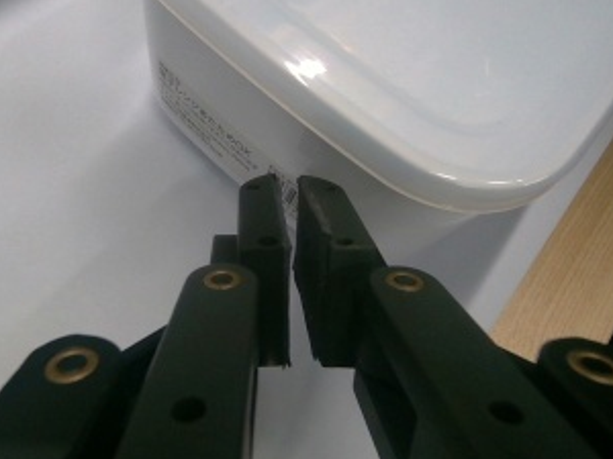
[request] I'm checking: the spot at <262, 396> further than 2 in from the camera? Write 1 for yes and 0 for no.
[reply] 1
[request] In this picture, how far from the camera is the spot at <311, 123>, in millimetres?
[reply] ~91 mm
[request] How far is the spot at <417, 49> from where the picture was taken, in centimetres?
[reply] ~10 cm
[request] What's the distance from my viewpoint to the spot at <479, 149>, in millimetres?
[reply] ~91 mm
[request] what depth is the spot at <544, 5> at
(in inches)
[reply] ~5 in
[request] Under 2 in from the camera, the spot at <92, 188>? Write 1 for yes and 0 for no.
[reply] 0
